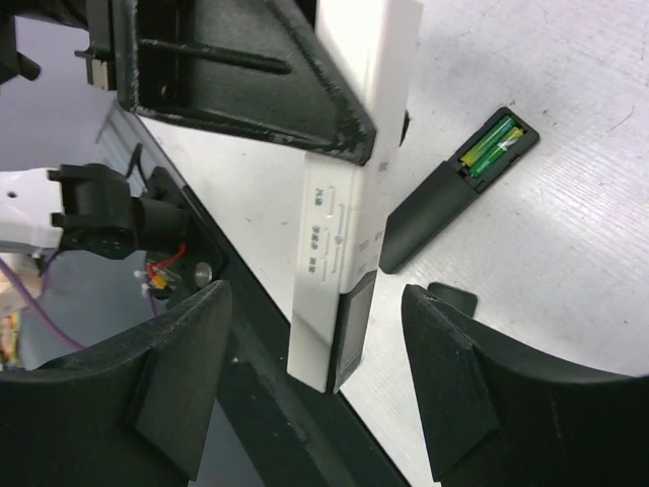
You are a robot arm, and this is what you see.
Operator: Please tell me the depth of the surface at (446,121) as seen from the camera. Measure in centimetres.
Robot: 31.6 cm from the camera.
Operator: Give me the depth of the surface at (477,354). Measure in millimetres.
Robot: Close to 82 mm.
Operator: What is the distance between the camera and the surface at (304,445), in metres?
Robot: Around 0.369 m.
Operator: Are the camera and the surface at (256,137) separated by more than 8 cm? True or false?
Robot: true
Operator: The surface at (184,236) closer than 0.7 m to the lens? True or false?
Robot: true
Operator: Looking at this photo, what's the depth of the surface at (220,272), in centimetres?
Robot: Depth: 45.7 cm.
